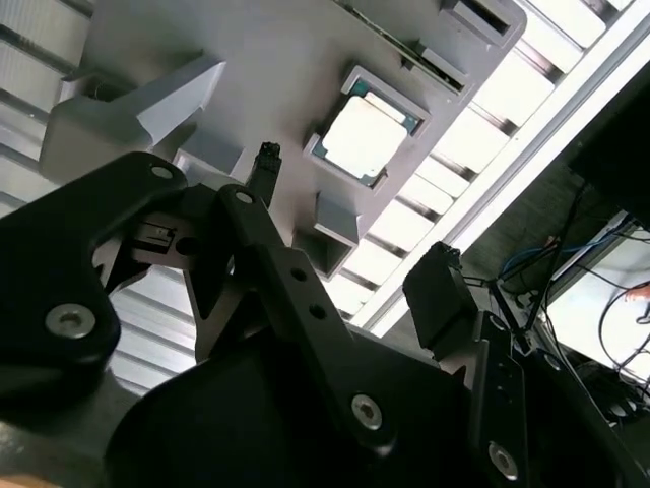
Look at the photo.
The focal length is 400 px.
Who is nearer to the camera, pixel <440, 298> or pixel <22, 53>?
pixel <440, 298>

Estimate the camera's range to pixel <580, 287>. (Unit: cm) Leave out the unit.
122.5

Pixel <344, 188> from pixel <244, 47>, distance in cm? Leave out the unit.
11.1

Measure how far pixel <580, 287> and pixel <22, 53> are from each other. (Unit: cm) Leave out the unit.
140.4

